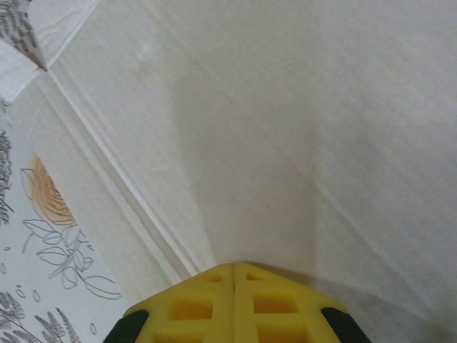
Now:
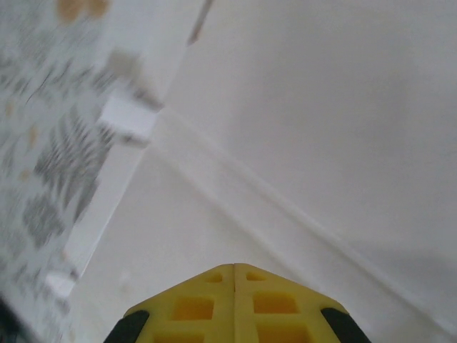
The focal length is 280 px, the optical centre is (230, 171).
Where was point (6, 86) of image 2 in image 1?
out of view
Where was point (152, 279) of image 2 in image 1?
[93, 145]
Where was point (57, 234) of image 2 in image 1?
out of view
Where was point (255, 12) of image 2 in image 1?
out of view
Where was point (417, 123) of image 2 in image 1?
out of view
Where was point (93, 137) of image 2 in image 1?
out of view
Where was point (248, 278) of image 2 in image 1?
on the gripper
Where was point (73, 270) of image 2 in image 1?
out of view
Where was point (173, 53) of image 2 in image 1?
out of view
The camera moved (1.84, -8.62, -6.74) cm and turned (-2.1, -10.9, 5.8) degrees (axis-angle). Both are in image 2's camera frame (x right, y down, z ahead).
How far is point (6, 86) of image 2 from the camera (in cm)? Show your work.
Match in image 1: out of view, so can't triangulate
Estimated depth: about 30.0 cm
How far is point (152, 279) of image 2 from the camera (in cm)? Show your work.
Match in image 1: (93, 145)
Lens distortion: small
Without the rotation = (93, 145) rotated by (2.1, 10.9, -5.8) degrees = (151, 147)
Parallax in y = 147 - 279 = -132 px
Pixels from centre = 147 - 171 = -24 px
Depth = (focal length * move down - pixels from centre * move ahead) / parallax = (280 * (-8.62) - (-24) * (-6.74)) / (-132) = (-2413.6 - 161.76) / (-132) = -2575.36 / (-132) = 19.5 cm
